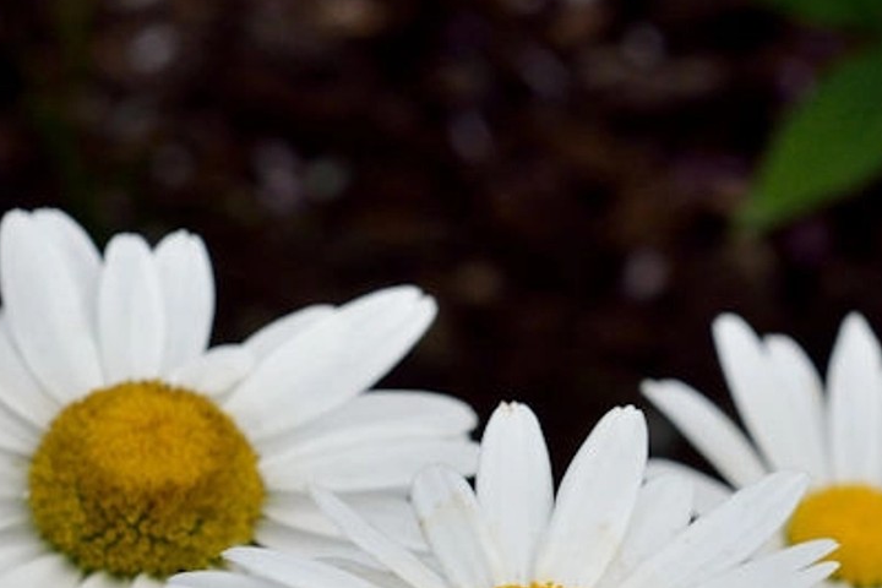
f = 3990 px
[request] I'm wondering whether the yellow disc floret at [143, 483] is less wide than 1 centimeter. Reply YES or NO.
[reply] NO
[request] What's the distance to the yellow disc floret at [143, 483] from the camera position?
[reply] ~43.1 centimeters
